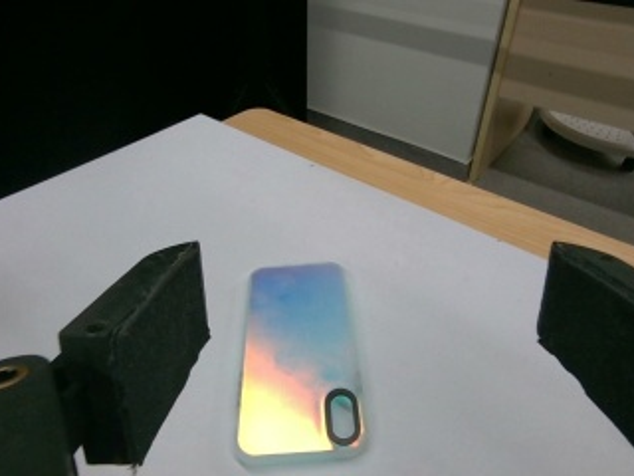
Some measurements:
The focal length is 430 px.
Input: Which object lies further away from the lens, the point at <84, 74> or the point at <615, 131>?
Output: The point at <615, 131>
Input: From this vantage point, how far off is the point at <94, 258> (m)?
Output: 0.363 metres
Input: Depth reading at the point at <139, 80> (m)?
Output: 1.249 metres
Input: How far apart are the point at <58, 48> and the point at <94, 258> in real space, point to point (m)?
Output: 0.935 metres
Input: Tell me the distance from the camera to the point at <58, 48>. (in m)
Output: 1.045 metres
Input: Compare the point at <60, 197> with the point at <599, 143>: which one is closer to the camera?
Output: The point at <60, 197>
